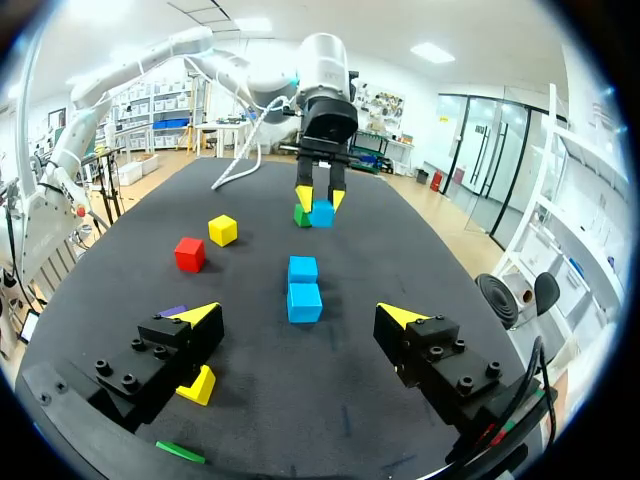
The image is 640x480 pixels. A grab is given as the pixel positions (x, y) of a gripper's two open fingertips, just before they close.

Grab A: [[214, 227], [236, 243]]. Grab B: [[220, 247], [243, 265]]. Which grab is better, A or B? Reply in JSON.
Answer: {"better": "A", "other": "misses"}

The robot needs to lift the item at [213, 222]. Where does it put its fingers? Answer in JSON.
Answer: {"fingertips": [[214, 245], [238, 231]]}

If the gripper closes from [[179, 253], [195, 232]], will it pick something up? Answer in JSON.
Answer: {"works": false, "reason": "finger_hits_object"}

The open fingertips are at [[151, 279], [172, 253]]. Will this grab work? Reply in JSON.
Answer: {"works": false, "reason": "misses"}

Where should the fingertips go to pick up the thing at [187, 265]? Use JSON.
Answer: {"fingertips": [[172, 257], [212, 262]]}

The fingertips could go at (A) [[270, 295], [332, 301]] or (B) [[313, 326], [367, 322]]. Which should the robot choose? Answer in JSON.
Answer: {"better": "A", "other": "finger_hits_object"}

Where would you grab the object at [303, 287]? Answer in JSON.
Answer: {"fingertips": [[278, 307], [325, 307]]}

